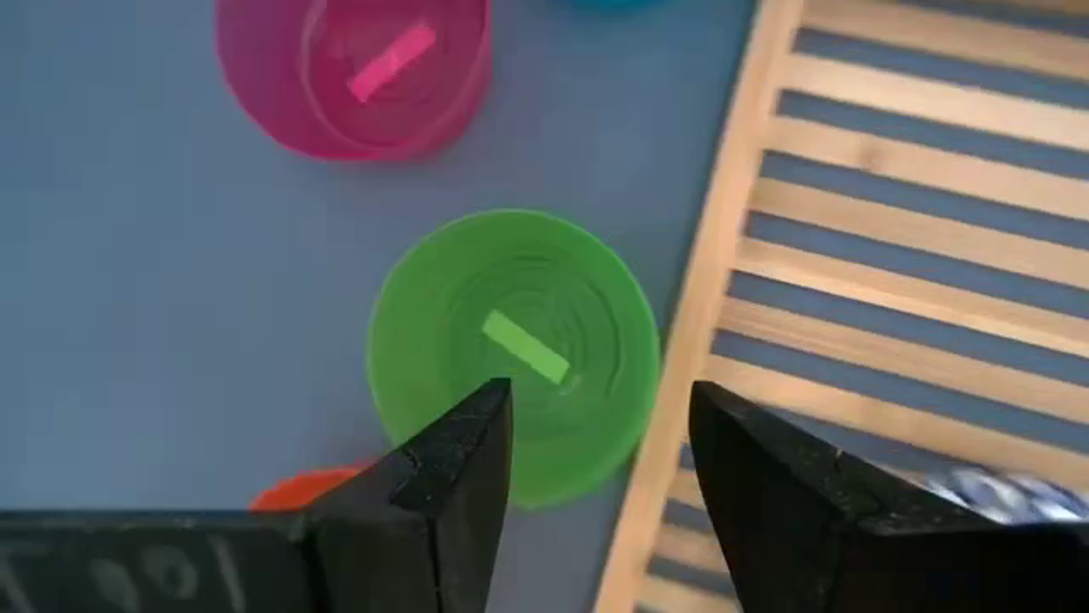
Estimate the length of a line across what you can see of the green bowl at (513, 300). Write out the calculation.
Physical size: about 12.6 cm
Edge pixels: (383, 284), (647, 415)
Size in the image = sqrt((647 - 383)^2 + (415 - 284)^2) = 295 px
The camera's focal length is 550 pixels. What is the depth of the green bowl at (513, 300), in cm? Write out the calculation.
Depth = focal length * physical size / size in the image = 550 * 12.6 / 295 = 23.5 cm
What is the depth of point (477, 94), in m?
0.242
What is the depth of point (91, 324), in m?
0.269
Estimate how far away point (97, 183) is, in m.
0.268
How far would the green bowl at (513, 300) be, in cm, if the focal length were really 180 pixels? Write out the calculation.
Depth = focal length * physical size / size in the image = 180 * 12.6 / 295 = 7.7 cm
